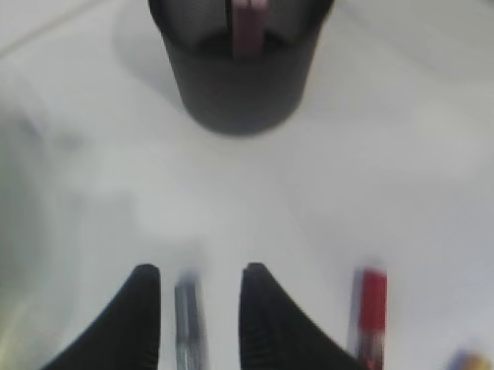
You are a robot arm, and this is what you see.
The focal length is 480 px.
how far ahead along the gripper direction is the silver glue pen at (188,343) 4.5 in
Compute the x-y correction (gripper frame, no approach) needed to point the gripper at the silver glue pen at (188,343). left 0.2 in and down 4.2 in
